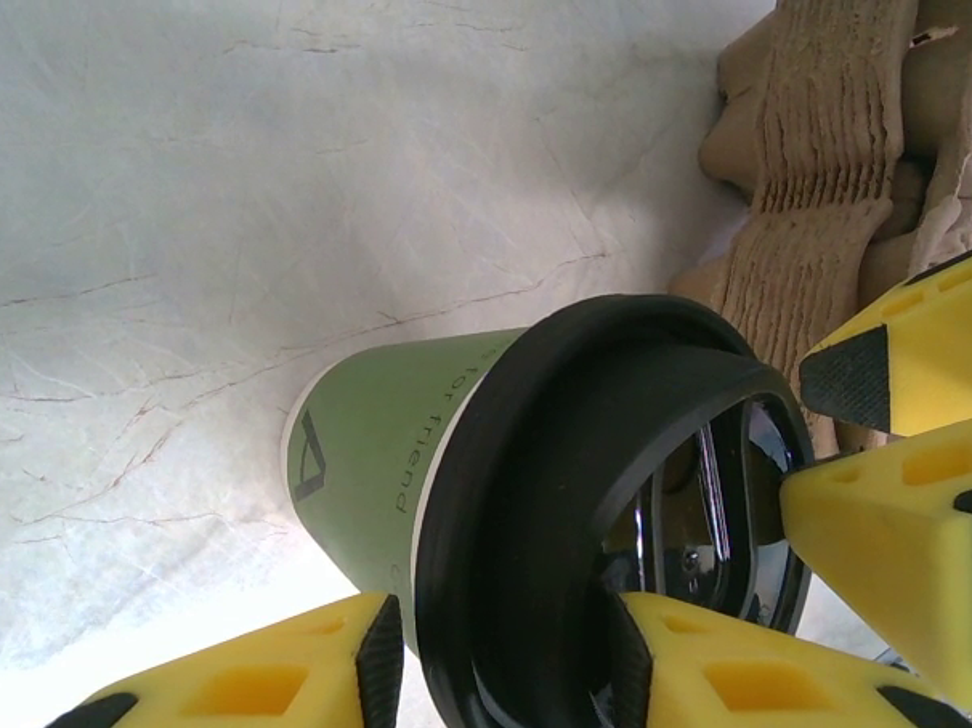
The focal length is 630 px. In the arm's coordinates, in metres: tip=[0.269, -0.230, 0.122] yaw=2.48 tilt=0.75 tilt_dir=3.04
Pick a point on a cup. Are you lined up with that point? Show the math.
Cup: at (379, 465)
Where the gripper would land if it went straight down: (501, 625)
Gap right in the picture: about -0.003 m
Gap up in the picture: about 0.020 m
Picture right, in the arm's axes = (cos(yaw), sin(yaw)) = (cos(2.48), sin(2.48)) = (-0.789, 0.614)
Picture up, in the arm's axes = (-sin(yaw), cos(yaw)) = (-0.614, -0.789)
Move = gap right * picture right + gap up * picture up = -0.003 * (-0.789, 0.614) + 0.020 * (-0.614, -0.789) = (-0.010, -0.018) m
Goal = tip + move = (0.269, -0.230) + (-0.010, -0.018) = (0.259, -0.248) m
Length of the move = sqrt((-0.010)^2 + (-0.018)^2) = 0.021 m
Lined up (within 0.02 m)? 0.021 >= 0.02, so no
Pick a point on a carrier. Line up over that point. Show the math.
Carrier: at (826, 145)
Where the gripper would land if it went straight down: (501, 625)
Gap right in the picture: about 0.178 m
Gap up in the picture: about 0.110 m
Picture right, in the arm's axes = (cos(yaw), sin(yaw)) = (cos(2.48), sin(2.48)) = (-0.789, 0.614)
Picture up, in the arm's axes = (-sin(yaw), cos(yaw)) = (-0.614, -0.789)
Move = gap right * picture right + gap up * picture up = 0.178 * (-0.789, 0.614) + 0.110 * (-0.614, -0.789) = (-0.208, 0.023) m
Goal = tip + move = (0.269, -0.230) + (-0.208, 0.023) = (0.061, -0.207) m
Length of the move = sqrt((-0.208)^2 + 0.023^2) = 0.209 m
Lined up before moving (within 0.02 m)? 0.209 >= 0.02, so no
